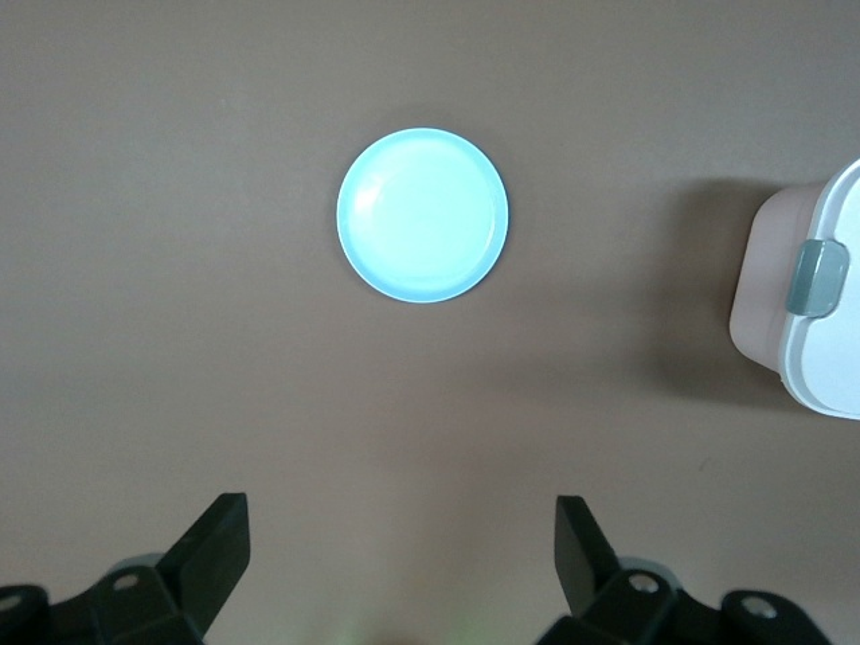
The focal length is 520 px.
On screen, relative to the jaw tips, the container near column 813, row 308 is higher.
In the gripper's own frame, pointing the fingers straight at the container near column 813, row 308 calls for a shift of 335 millimetres to the right and 55 millimetres up.
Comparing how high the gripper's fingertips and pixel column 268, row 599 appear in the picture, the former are higher.
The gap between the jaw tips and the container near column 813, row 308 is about 443 millimetres.
